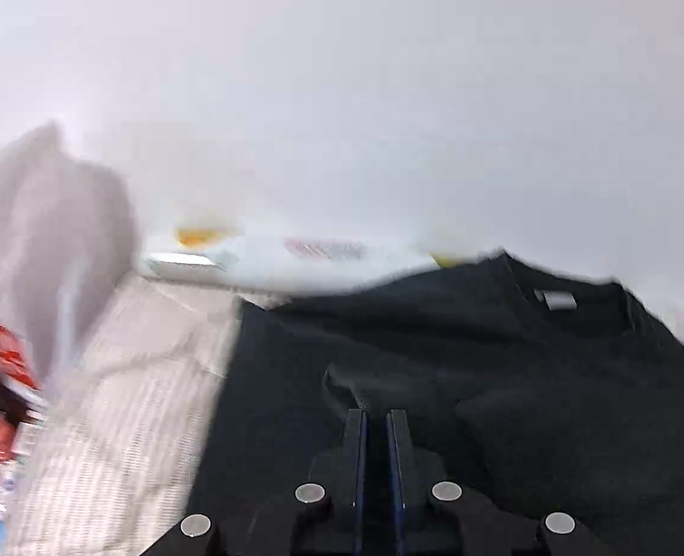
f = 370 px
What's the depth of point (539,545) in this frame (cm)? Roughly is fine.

5 cm

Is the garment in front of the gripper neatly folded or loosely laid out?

Loosely laid out

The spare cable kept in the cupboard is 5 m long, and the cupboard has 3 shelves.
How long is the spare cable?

5 m

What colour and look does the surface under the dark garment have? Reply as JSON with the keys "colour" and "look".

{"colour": "off-white", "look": "ribbed or woven"}

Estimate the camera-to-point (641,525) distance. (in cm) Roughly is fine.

13 cm

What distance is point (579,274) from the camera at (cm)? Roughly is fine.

37 cm

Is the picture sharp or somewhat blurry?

Somewhat blurry

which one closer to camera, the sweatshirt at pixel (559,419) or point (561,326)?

the sweatshirt at pixel (559,419)

